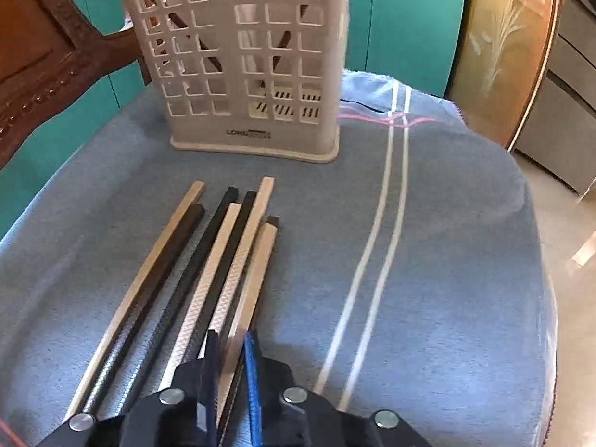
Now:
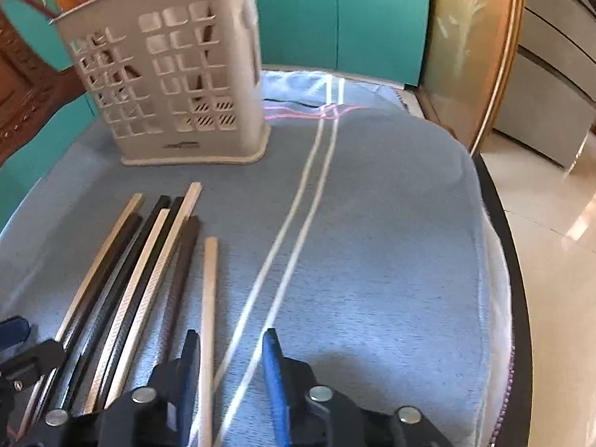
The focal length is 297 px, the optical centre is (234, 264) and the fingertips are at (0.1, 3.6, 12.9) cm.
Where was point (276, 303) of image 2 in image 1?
[370, 323]
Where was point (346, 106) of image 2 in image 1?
[414, 115]
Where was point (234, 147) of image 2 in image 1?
[311, 144]
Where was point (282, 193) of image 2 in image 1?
[362, 201]
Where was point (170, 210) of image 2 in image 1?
[242, 205]
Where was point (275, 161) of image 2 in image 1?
[350, 165]
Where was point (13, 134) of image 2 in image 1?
[47, 100]
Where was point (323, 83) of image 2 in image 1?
[390, 89]
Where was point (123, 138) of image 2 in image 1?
[180, 117]
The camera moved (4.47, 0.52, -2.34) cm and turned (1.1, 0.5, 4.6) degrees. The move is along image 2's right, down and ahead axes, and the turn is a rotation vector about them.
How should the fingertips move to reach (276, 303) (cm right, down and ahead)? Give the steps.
Match in image 1: (370, 323)
Lens distortion: too large to triangulate
Depth by eye: about 15.6 cm
Right of the camera = (x - centre x) * depth / focal length = (276 - 234) * 15.6 / 297 = 2.2 cm
Down from the camera = (y - centre y) * depth / focal length = (303 - 264) * 15.6 / 297 = 2.0 cm
Offset = (right, down, depth) - fingertips = (2.2, 2.0, 15.6) - (0.1, 3.6, 12.9) = (2.1, -1.6, 2.7) cm
Would closing now pinch that exact spot? no
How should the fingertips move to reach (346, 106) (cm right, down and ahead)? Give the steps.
Match in image 1: (414, 115)
Lens distortion: too large to triangulate
Depth by eye: about 23.0 cm
Right of the camera: about 10.3 cm
Down from the camera: about -14.5 cm
Offset = (right, down, depth) - fingertips = (10.3, -14.5, 23.0) - (0.1, 3.6, 12.9) = (10.2, -18.1, 10.1) cm
Would closing now pinch that exact spot? no
